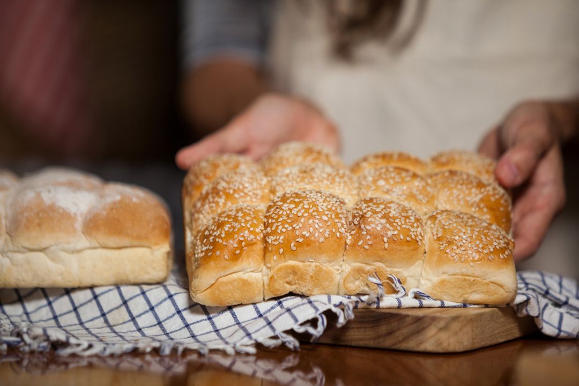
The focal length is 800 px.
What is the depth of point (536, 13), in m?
0.841
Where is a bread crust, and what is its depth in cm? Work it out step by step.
Pixel: (349, 225)
Edge pixels: (185, 223), (509, 228)
Size in pixels = sqrt((509 - 185)**2 + (228 - 223)**2) = 324 px
Actual size ~ 24.0 cm
Depth = focal length * actual size / size in pixels = 800 * 24.0 / 324 = 59.3 cm
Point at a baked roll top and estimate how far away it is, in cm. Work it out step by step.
Pixel: (304, 243)
Edge pixels: (294, 292), (316, 190)
Size in pixels = sqrt((316 - 294)**2 + (292 - 190)**2) = 104 px
Actual size ~ 7.6 cm
Depth = focal length * actual size / size in pixels = 800 * 7.6 / 104 = 58.5 cm
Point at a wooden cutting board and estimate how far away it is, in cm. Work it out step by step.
Pixel: (430, 328)
Edge pixels: (319, 339), (536, 326)
Size in pixels = sqrt((536 - 319)**2 + (339 - 326)**2) = 217 px
Actual size ~ 15.5 cm
Depth = focal length * actual size / size in pixels = 800 * 15.5 / 217 = 57.1 cm
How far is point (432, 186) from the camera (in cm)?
64.0
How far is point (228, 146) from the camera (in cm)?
73.8
